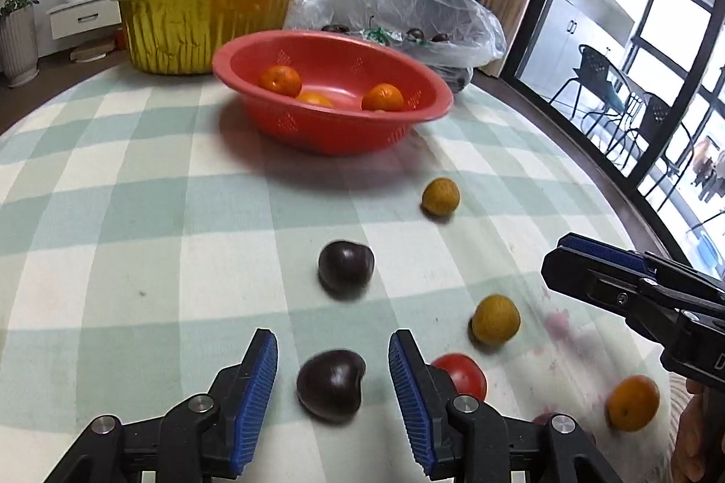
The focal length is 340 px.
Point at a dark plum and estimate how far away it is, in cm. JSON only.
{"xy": [330, 383], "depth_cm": 12.1}
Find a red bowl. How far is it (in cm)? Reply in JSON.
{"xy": [414, 68], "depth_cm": 28.1}
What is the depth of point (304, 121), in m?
0.203
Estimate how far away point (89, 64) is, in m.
1.372
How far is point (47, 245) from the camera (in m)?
0.153
